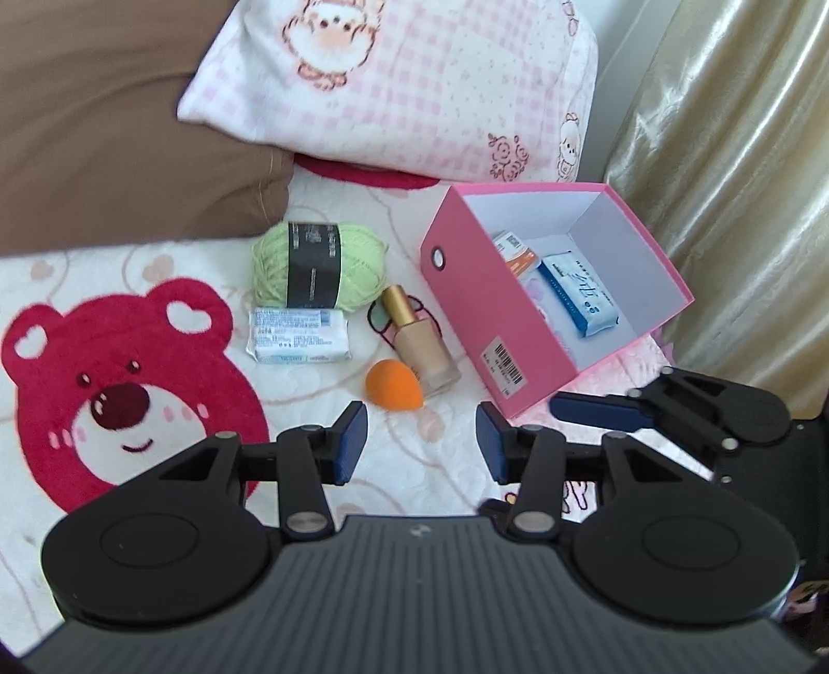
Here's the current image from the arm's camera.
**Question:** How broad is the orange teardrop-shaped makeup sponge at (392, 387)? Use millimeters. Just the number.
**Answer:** 44

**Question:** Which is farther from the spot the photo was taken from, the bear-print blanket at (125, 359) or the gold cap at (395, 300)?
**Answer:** gold cap

